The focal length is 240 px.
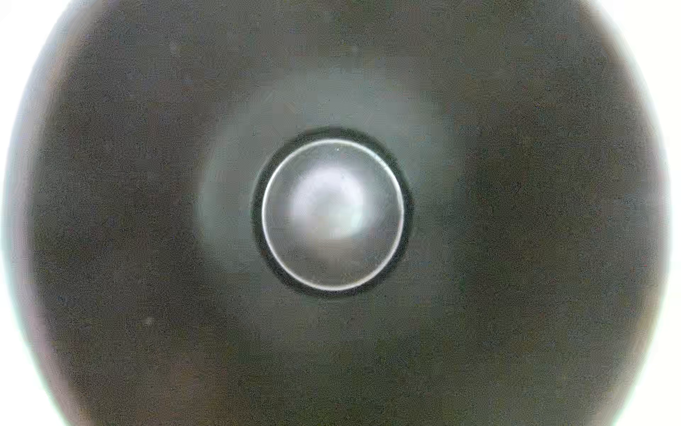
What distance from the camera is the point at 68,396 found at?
57 mm

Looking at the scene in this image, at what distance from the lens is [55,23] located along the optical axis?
0.054 m

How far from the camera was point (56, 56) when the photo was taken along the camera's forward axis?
5.5 centimetres

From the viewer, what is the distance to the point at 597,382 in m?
0.059

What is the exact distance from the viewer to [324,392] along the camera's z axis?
7.0cm

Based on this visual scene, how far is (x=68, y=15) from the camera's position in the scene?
0.054 meters

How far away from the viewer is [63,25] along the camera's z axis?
5.5 centimetres
